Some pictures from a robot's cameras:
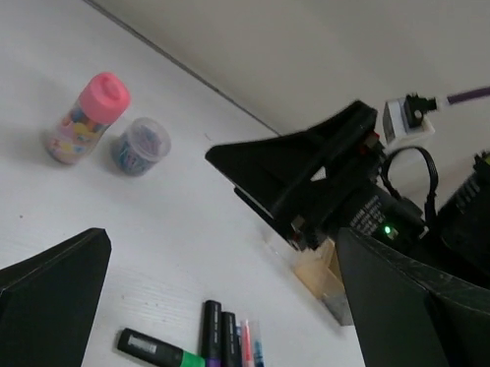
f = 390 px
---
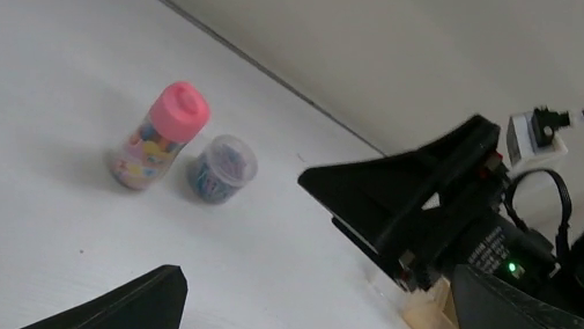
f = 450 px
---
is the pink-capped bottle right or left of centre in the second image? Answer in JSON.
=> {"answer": "left"}
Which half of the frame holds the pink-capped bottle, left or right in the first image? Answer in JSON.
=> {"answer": "left"}
